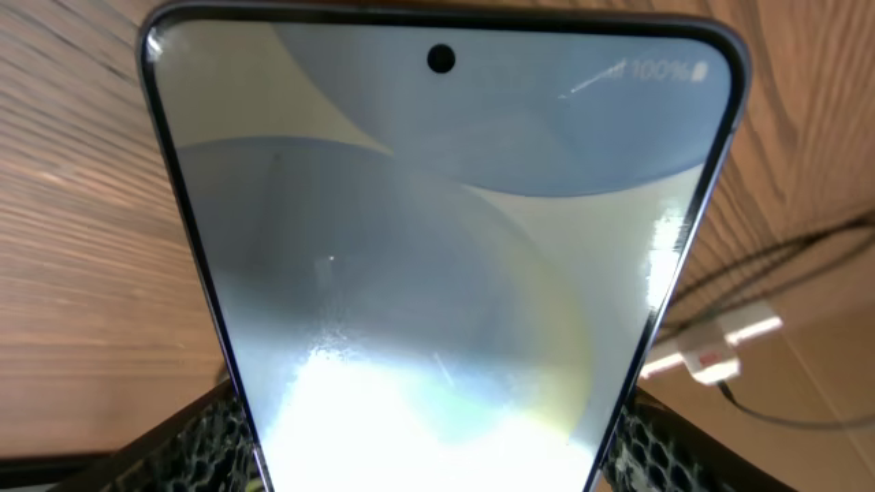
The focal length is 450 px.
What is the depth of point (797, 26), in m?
0.14
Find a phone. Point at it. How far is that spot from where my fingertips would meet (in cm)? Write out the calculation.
Where the fingertips would meet: pixel (433, 404), depth ≈ 9.5 cm
Phone: pixel (445, 164), depth ≈ 6.1 cm
Ahead = object depth - fingertip depth = 6.1 - 9.5 = -3.4 cm
Right of the fingertips ≈ 0.2 cm
Down from the fingertips ≈ -4.5 cm
Total distance = √(ahead² + right² + down²) = √((-3.4)² + 0.2² + (-4.5)²) = 5.6 cm
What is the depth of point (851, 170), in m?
0.24
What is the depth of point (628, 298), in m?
0.07
